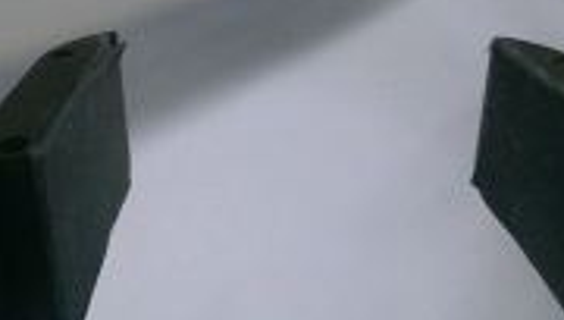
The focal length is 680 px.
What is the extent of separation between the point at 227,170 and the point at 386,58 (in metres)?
0.15

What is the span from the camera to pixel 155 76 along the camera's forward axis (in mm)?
300

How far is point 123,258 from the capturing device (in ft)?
0.82

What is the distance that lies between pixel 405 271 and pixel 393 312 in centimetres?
2.3

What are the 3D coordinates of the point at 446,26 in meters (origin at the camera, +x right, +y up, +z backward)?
(0.109, 0.089, -0.451)

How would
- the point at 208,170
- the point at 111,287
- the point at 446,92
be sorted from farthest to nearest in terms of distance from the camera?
the point at 446,92
the point at 208,170
the point at 111,287

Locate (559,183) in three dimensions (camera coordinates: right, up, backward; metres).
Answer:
(0.038, -0.003, -0.095)

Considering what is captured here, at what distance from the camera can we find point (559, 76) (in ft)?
0.32

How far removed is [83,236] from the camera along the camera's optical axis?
8.7 cm

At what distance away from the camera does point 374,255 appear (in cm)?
31.7

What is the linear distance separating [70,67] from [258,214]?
0.21 metres

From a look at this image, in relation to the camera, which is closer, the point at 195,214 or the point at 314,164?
the point at 195,214

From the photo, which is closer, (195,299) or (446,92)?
(195,299)

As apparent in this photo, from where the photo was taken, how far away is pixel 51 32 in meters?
0.26

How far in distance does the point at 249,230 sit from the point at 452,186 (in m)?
0.14

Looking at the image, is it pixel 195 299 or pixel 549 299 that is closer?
pixel 195 299

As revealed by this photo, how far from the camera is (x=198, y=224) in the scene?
0.905ft

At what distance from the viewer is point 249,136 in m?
0.31

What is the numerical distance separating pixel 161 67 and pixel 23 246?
0.775 ft

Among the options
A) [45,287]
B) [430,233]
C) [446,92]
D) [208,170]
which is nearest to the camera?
[45,287]

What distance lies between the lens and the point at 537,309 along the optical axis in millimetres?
357

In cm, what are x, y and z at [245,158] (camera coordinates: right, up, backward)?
(-1.6, 0.1, -30.5)

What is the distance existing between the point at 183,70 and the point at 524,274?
20.8 cm
